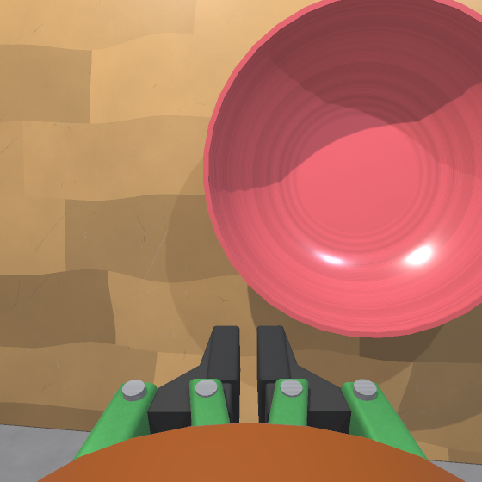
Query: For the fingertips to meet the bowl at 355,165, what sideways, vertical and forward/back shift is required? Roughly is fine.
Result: Right: 3 inches; up: 0 inches; forward: 7 inches
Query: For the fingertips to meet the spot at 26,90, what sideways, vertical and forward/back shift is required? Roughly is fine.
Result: Left: 6 inches; up: 2 inches; forward: 8 inches
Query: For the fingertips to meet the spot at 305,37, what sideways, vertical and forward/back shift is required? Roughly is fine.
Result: Right: 1 inch; up: 3 inches; forward: 6 inches
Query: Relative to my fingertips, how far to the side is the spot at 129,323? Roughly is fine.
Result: Left: 3 inches
